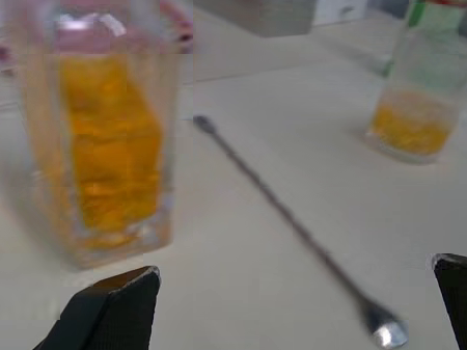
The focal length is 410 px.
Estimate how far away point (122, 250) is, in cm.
21.5
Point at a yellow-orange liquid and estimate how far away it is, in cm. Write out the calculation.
Location: (115, 130)
Edge pixels: (71, 146), (163, 133)
Size in pixels = √((163 − 71)² + (146 − 133)²) = 93 px
Physical size ≈ 4.0 cm
Depth = focal length × physical size / size in pixels = 410 × 4.0 / 93 = 17.6 cm
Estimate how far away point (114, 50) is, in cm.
15.7
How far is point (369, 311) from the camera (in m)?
0.215
